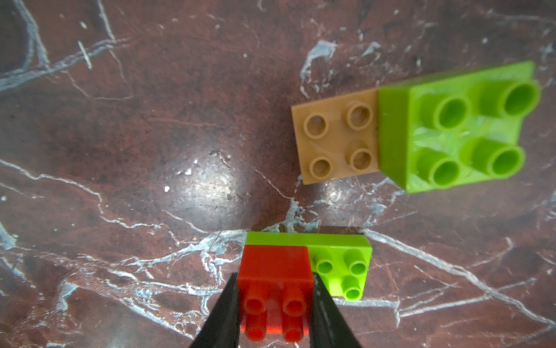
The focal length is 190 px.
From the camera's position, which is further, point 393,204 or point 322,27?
point 393,204

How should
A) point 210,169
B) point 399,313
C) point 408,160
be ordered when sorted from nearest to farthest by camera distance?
point 408,160
point 210,169
point 399,313

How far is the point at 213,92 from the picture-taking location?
0.083m

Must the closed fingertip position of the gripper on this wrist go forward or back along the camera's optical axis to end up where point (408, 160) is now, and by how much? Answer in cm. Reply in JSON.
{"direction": "back", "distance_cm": 3.4}

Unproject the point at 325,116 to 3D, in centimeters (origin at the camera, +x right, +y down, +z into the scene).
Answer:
(1.9, -1.9, 7.3)

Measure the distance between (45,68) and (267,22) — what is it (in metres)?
0.095

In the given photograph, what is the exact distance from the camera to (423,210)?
0.327 feet

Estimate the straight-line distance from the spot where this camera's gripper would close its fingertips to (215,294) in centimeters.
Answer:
5.3

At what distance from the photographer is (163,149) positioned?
0.093 meters

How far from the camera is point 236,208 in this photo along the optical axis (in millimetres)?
102

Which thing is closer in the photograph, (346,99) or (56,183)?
(346,99)

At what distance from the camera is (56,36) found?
0.078 m

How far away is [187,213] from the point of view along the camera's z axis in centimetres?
10.4

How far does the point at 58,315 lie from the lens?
13.5 cm

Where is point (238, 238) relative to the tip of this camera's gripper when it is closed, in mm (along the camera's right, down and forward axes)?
(-20, -16, 14)

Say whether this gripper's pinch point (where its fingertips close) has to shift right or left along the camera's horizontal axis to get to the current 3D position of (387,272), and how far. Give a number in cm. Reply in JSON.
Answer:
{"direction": "right", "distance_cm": 6.6}

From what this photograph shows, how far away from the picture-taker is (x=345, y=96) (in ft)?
0.239

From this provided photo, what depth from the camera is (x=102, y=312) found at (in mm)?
133

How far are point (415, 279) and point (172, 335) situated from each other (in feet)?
0.542

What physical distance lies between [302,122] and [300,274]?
0.193ft

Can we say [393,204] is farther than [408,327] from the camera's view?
No

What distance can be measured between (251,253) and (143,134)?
0.238 ft

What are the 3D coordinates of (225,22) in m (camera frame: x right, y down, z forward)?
(-0.018, -0.053, 0.075)

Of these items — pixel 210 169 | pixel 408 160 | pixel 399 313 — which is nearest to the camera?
pixel 408 160

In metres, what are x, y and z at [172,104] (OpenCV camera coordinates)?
(-0.044, -0.027, 0.086)

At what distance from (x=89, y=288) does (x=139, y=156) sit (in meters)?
0.099

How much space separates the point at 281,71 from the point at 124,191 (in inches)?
3.77
